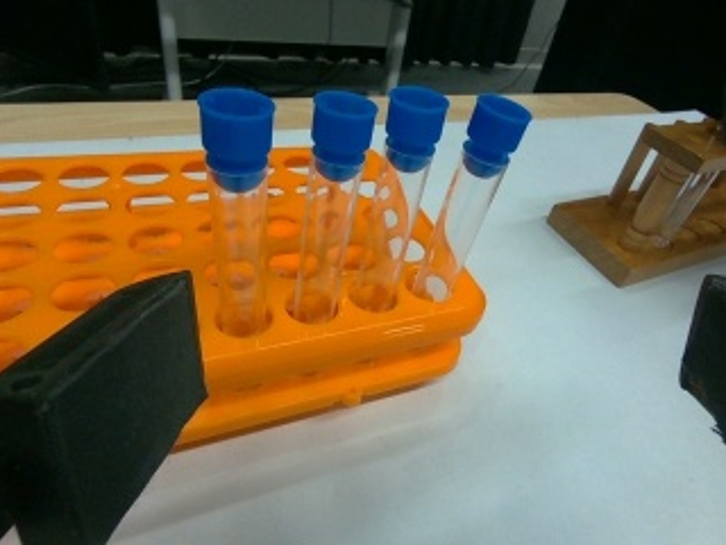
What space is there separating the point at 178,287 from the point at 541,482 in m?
0.16

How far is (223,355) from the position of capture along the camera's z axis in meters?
0.15

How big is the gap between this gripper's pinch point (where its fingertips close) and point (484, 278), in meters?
0.17

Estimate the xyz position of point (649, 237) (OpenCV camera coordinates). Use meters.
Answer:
(0.176, -0.022, 0.291)

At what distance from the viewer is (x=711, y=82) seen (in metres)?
1.01

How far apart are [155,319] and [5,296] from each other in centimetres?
11.8

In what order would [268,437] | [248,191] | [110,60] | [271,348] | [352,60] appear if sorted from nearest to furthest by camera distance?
1. [248,191]
2. [271,348]
3. [268,437]
4. [110,60]
5. [352,60]

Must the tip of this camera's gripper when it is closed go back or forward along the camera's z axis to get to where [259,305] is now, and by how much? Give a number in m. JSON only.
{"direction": "forward", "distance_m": 0.039}

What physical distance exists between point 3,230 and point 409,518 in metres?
0.17

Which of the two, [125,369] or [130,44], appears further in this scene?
[130,44]

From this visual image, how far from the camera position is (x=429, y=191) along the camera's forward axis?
32.9cm

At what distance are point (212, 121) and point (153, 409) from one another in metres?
0.06

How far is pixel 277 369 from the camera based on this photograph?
15.8 centimetres

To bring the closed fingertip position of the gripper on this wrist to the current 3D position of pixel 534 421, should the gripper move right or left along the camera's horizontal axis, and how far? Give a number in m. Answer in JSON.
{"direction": "right", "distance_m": 0.055}

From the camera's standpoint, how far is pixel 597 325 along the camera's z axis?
0.25 metres

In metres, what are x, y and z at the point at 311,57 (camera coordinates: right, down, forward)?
(-0.219, -0.937, 2.168)

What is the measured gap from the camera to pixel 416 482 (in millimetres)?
177

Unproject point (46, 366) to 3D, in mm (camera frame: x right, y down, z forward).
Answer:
(-36, 11, 59)

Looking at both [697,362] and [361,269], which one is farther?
[361,269]

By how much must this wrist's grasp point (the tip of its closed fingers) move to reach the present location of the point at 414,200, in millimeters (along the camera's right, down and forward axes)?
(-1, -29, 36)

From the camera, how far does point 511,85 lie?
2.42 meters

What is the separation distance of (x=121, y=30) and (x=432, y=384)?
7.049 feet

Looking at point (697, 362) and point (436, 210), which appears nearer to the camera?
point (697, 362)

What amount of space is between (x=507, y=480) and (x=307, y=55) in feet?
7.35

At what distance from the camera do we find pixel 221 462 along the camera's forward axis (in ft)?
0.57

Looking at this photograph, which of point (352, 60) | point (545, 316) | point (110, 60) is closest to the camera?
point (545, 316)

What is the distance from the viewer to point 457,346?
0.645 ft
